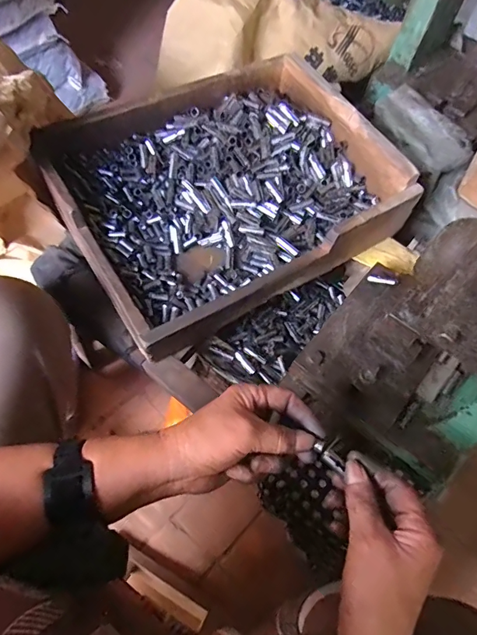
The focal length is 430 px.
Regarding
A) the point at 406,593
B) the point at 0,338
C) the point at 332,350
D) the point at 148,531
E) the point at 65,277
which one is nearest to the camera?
the point at 406,593

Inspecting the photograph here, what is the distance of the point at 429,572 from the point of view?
0.301 meters

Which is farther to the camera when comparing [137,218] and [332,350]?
[137,218]

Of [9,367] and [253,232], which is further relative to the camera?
[253,232]

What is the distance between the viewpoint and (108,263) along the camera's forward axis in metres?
0.571

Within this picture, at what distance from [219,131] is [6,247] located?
362mm

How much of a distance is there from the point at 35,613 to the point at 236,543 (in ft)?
1.862

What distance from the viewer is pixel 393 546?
1.012 ft

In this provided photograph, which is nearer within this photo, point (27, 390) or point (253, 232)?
point (27, 390)

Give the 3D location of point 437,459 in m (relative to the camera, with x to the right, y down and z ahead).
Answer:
(0.229, 0.164, 0.500)

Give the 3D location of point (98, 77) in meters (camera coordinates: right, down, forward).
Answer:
(-0.386, -0.663, 1.198)

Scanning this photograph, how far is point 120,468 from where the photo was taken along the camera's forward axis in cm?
32.6

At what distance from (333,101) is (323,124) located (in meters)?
0.041

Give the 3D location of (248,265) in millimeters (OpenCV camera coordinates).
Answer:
(14, -75, 629)

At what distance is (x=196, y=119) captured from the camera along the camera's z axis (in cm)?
67.7

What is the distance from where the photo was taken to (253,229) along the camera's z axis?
637 mm

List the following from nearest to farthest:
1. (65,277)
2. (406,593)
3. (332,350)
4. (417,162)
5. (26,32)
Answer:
(406,593) < (332,350) < (65,277) < (417,162) < (26,32)

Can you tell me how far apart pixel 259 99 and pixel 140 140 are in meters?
0.195

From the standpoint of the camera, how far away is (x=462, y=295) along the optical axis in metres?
0.307

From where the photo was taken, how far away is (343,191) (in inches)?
26.34

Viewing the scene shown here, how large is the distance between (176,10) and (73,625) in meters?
0.999

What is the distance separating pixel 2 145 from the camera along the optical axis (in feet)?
1.676

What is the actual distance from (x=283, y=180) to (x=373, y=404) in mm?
352
